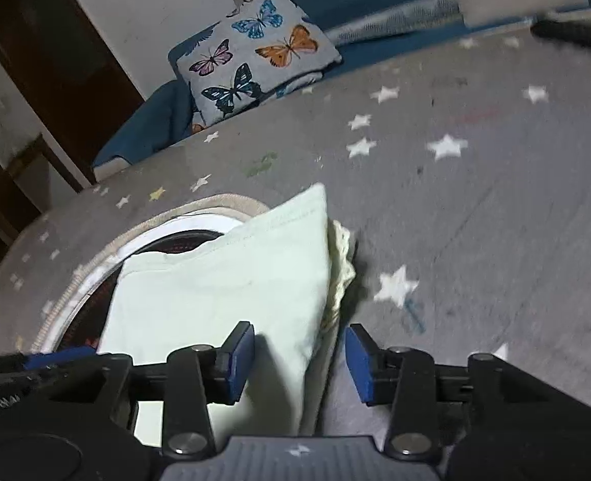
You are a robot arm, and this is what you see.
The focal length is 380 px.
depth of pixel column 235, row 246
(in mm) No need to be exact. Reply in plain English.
Somewhere near 198 millimeters.

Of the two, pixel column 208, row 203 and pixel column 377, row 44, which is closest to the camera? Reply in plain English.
That's pixel column 208, row 203.

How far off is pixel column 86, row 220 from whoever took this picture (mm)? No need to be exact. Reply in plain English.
Looks like 502 millimeters.

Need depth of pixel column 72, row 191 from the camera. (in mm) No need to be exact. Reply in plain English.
Roughly 2619 millimeters from the viewpoint.

